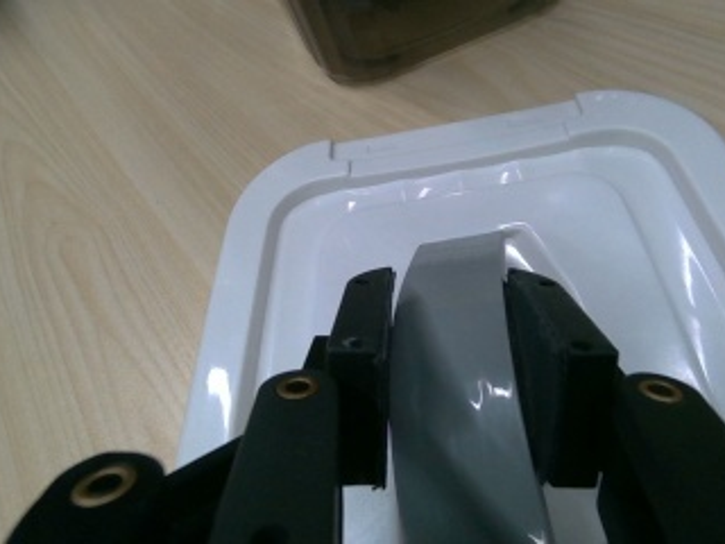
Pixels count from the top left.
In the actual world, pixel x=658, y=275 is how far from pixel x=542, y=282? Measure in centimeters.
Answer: ~7.5 cm.
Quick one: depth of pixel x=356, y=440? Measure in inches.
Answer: ~3.0 in.
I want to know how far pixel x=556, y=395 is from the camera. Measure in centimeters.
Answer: ~6.9 cm.
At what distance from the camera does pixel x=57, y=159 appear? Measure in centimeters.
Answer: ~24.9 cm.
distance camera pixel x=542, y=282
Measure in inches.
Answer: ~3.5 in.
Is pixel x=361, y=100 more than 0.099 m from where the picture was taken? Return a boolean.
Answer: True
